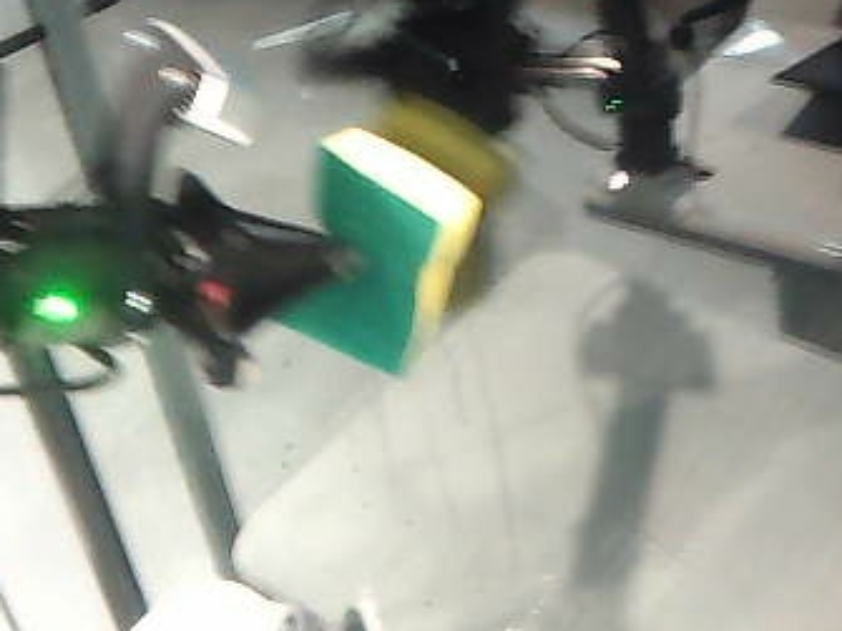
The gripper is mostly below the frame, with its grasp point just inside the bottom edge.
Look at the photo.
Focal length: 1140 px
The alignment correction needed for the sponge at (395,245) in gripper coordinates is 17 mm to the left and 211 mm down.
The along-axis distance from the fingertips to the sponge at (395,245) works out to 349 mm.
